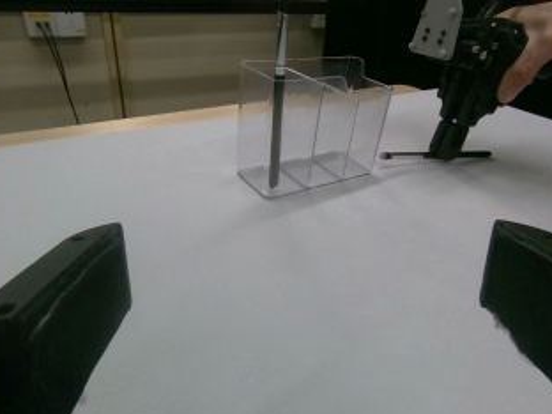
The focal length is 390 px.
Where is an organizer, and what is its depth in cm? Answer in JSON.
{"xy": [337, 101], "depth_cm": 30.8}
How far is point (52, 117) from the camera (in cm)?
134.5
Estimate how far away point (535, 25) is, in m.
0.348
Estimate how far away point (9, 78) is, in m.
1.218
